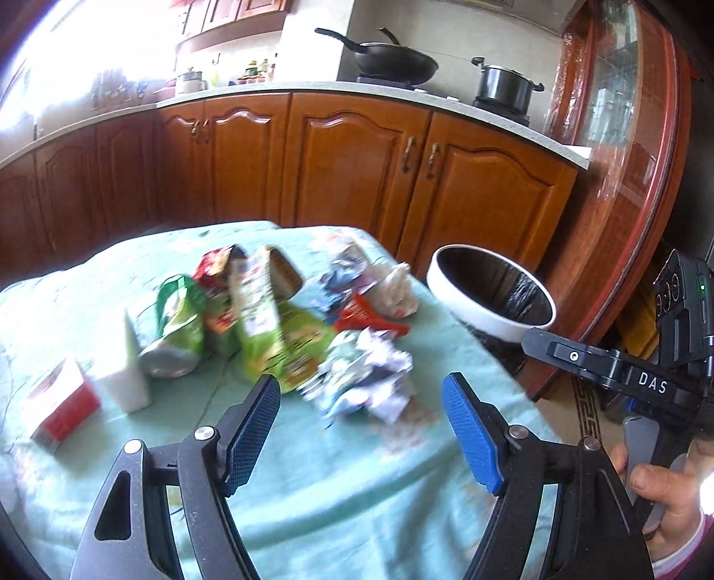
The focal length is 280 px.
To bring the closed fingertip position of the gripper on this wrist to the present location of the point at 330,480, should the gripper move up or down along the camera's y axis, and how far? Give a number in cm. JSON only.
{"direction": "down", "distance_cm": 8.1}

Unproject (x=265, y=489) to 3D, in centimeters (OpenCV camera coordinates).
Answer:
(-6.3, 12.0, 14.4)

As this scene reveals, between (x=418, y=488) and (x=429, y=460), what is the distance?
23 millimetres

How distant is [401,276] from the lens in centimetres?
28.7

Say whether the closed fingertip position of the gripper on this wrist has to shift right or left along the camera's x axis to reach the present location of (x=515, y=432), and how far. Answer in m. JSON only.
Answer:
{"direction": "right", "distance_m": 0.048}

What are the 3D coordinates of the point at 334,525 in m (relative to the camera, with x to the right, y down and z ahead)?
(-0.017, 0.134, 0.130)

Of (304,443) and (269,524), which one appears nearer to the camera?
(269,524)

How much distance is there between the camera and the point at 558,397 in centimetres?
86.0

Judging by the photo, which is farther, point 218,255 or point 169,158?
point 169,158

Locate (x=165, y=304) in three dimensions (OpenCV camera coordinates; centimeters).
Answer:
(-18.2, 0.0, 21.2)

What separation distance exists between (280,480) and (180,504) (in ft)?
0.25

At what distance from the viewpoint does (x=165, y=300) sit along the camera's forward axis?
212 mm

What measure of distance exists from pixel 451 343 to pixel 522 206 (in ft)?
2.08

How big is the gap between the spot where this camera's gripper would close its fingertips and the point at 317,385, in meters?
0.08

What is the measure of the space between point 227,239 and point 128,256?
170mm

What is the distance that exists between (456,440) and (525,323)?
0.956 ft

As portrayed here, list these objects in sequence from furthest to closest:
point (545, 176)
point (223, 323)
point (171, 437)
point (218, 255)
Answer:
point (545, 176) → point (218, 255) → point (223, 323) → point (171, 437)

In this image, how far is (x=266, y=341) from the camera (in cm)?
19.9

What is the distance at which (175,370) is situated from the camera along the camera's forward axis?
7.26 inches

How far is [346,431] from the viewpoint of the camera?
0.19 metres

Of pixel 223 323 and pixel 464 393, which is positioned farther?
pixel 223 323

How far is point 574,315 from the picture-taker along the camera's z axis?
630mm

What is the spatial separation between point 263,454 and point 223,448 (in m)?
0.12

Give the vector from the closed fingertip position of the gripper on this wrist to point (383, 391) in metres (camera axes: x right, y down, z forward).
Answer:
(0.014, 0.020, 0.041)

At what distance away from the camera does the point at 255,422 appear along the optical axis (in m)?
0.09

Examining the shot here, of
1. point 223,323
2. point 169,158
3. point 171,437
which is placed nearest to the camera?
point 171,437

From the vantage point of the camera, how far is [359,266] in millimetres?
260
